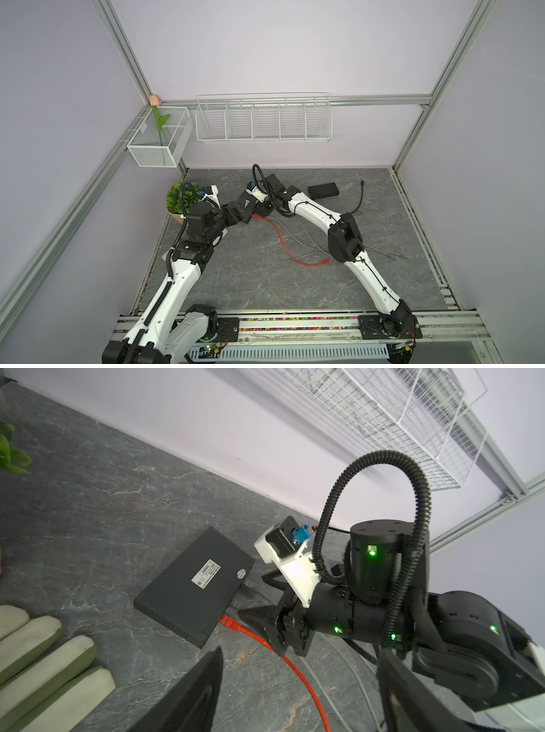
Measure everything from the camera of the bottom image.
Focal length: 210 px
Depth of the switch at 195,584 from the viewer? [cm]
30.9
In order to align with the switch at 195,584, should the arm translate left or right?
left
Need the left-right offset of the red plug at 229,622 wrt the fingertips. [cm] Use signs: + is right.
-10.0
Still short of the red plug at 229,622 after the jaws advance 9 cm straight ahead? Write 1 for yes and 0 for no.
1
